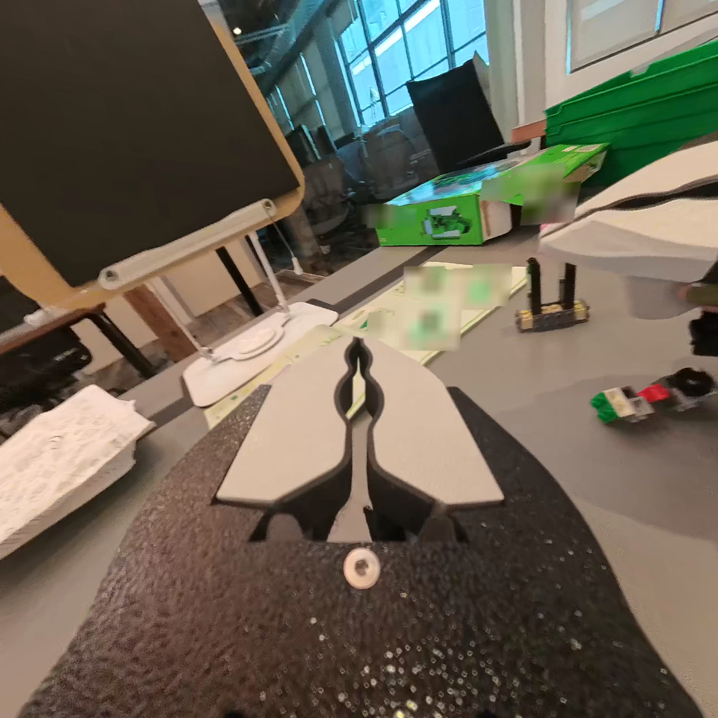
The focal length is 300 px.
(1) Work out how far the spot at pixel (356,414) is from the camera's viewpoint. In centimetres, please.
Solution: 26.4 centimetres
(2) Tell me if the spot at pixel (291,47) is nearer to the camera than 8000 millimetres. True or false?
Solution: true
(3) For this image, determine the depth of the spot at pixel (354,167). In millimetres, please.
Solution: 3515 millimetres
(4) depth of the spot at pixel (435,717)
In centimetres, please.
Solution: 3.6 centimetres
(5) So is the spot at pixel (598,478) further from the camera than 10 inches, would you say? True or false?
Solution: false
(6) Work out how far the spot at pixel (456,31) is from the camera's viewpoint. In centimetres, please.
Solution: 377.0 centimetres
